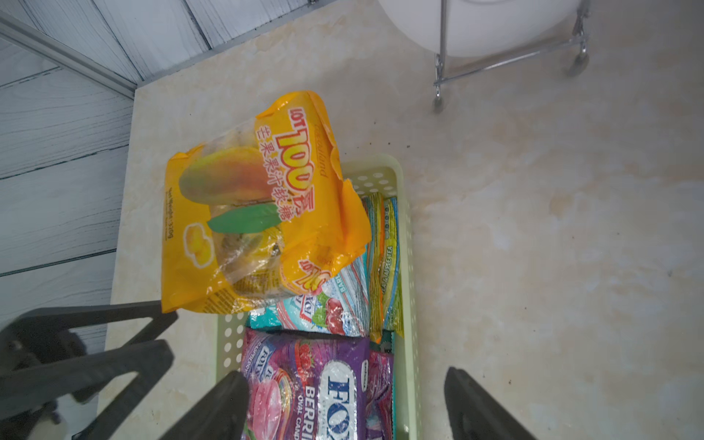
Relative to the gripper, where exactly is the basket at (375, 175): left/right, above/below, ahead/behind in centimeters? Answer in JSON. Count right and up and forward as positive. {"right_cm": 2.3, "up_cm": 3.4, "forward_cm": 15.5}
What's the spacing between the jaw tips and the yellow bag at (267, 222) in centimeters? Answer in JSON. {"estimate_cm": 10.5}
